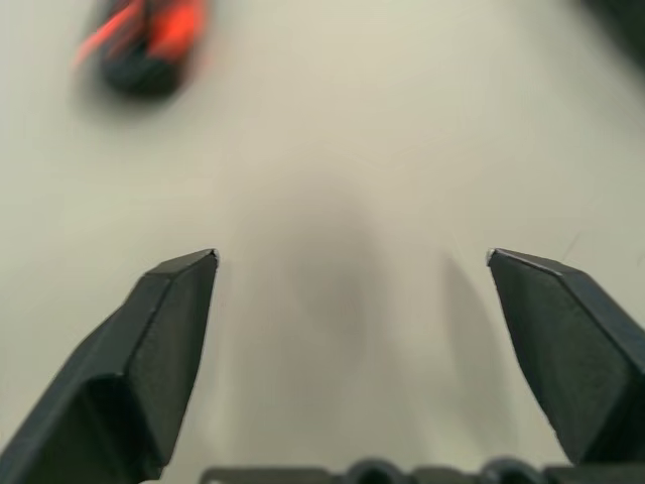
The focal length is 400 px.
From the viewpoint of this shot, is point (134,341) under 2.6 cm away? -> no
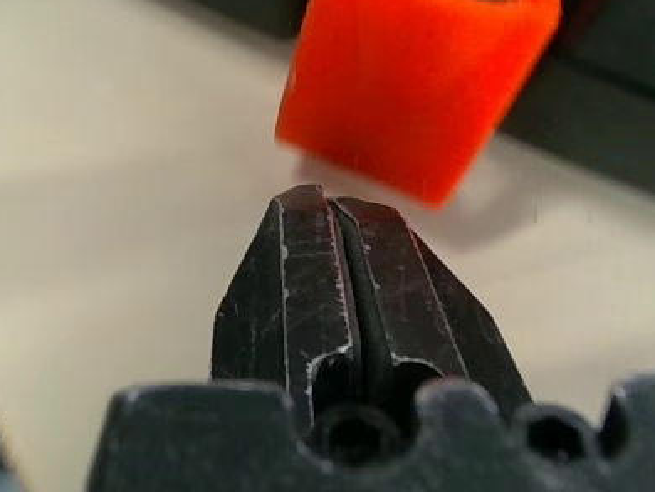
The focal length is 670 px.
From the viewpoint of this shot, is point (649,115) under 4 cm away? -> no
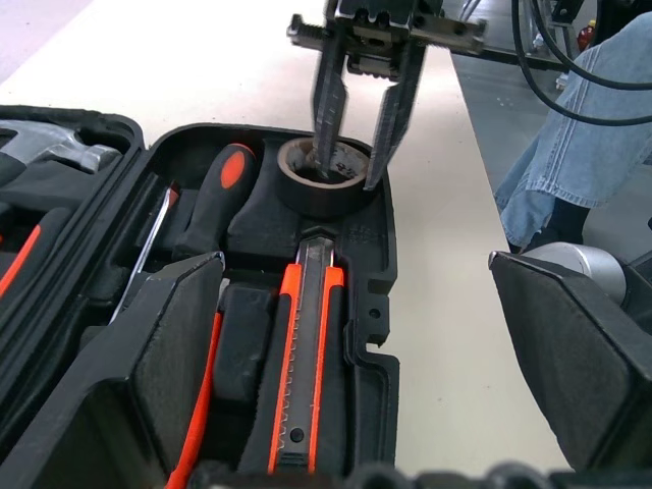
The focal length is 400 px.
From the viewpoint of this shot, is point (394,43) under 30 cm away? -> yes
